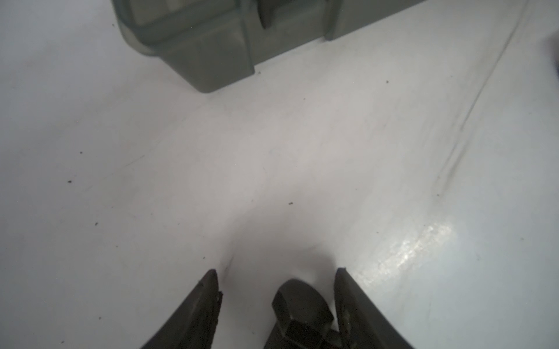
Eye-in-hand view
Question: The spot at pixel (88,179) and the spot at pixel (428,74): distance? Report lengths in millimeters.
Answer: Estimated: 181 mm.

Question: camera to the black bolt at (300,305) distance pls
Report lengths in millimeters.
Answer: Close to 87 mm.

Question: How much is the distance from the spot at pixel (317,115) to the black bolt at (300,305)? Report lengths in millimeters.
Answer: Somewhere around 83 mm.

